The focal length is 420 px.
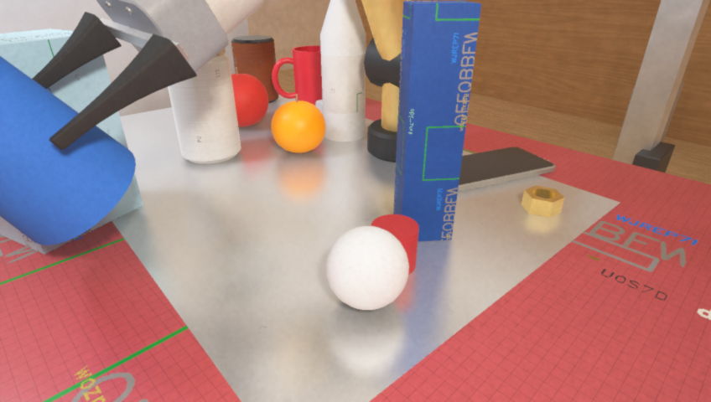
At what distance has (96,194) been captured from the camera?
28.2cm

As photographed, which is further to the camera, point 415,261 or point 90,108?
point 415,261

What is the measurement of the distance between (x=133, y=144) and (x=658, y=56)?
1.459 m

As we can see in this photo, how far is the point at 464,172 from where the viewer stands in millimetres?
483

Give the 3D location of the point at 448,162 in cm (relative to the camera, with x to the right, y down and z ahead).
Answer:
(7.4, -3.0, 33.7)

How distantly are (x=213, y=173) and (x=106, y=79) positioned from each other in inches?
6.22

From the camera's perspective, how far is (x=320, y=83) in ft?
2.286

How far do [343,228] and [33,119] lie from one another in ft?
0.785

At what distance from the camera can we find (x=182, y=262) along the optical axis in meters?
0.344

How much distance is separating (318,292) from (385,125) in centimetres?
28.2

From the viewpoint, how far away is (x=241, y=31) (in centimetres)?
102.9

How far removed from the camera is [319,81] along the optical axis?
0.695 m

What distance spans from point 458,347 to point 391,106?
0.323 meters

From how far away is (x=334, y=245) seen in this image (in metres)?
0.283

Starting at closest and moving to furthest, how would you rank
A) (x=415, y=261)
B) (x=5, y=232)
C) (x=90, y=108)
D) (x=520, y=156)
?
1. (x=90, y=108)
2. (x=415, y=261)
3. (x=5, y=232)
4. (x=520, y=156)

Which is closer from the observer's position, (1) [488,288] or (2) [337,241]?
(2) [337,241]

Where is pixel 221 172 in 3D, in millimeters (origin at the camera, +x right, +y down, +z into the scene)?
(-158, -33, 501)

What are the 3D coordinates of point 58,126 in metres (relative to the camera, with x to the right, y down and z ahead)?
(-0.184, -0.046, 0.262)

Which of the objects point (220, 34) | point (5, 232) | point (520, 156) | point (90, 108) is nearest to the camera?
point (90, 108)

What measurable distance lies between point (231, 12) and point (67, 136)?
0.469 ft

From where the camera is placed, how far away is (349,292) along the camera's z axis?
27.0cm

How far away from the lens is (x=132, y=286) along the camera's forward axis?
31.9 cm

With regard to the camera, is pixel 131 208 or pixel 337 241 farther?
pixel 131 208
